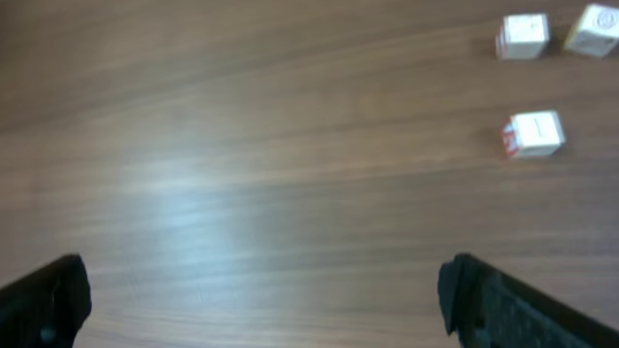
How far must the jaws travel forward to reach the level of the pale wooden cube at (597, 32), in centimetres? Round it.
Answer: 26cm.
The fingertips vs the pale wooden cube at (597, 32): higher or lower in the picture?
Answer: Lower.
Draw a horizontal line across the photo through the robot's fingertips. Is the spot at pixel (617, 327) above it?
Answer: No.
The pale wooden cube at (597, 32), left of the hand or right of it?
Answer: Right.
